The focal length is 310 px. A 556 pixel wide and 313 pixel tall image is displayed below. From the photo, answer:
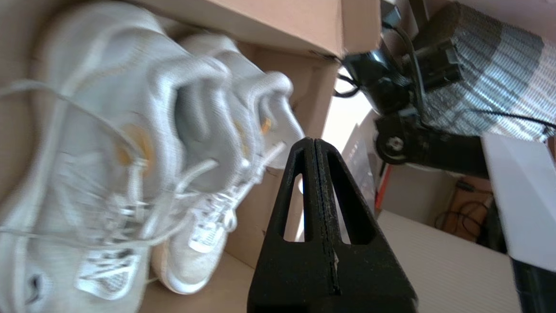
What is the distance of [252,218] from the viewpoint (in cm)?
34.7

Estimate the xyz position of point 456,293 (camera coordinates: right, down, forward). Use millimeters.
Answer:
(416, 320, 703)

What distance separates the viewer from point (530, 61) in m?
0.755

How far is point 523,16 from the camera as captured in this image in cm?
69.2

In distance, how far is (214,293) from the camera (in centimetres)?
31.2

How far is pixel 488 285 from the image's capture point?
2.283 ft

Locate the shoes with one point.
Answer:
(124, 154)

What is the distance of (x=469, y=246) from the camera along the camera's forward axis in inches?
29.71

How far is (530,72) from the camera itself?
76.1 centimetres

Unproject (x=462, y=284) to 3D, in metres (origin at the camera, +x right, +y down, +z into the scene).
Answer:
(0.435, 0.302, 0.710)

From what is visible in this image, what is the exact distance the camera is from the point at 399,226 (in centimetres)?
83.3
